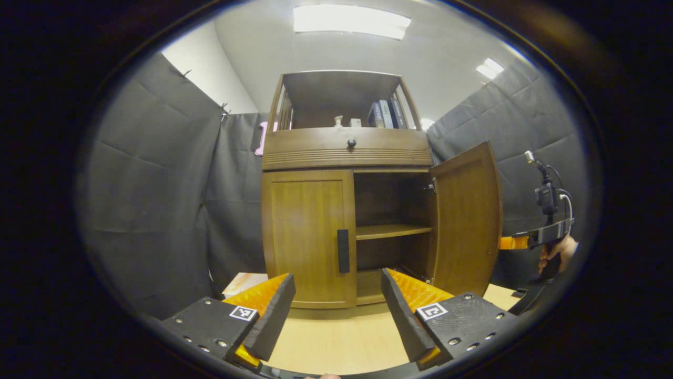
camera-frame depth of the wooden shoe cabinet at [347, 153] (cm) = 48.8
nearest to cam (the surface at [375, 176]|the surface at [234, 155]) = surface at [375, 176]
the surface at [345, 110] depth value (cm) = 89.0
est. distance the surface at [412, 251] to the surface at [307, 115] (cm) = 95.4
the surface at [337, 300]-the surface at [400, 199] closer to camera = surface at [337, 300]
